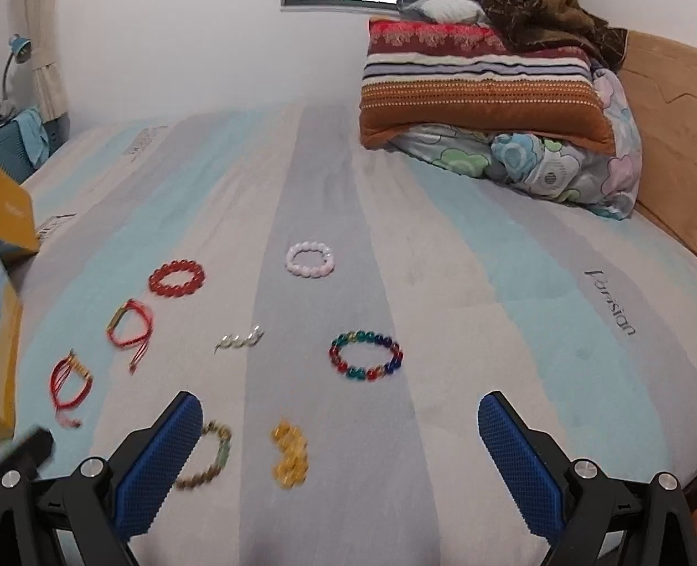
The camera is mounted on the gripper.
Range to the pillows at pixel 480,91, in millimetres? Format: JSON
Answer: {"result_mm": 660}
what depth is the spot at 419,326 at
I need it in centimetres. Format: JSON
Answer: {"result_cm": 35.7}
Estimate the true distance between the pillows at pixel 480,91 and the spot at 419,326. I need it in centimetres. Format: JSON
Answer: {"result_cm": 62.2}
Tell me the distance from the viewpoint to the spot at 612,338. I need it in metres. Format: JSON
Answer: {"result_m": 0.342}
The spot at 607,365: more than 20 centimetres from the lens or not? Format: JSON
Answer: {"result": true}
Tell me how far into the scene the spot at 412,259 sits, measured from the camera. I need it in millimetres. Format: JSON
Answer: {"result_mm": 457}
